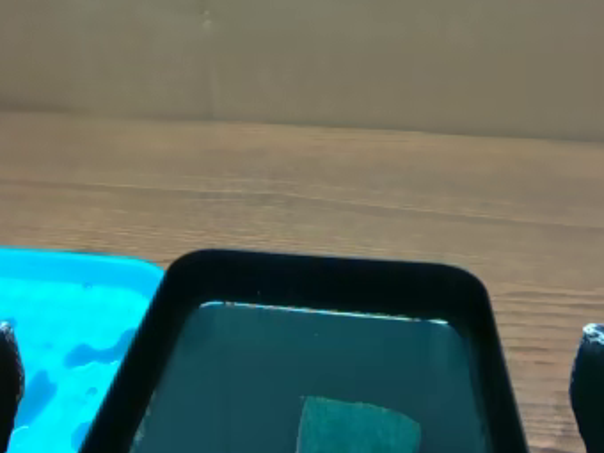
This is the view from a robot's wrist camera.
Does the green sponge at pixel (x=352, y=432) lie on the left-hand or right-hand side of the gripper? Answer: Right.
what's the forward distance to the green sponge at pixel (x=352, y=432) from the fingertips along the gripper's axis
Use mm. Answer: 109 mm.
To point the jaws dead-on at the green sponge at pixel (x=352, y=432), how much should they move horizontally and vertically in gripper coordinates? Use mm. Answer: Right: 26 mm, then down: 154 mm.
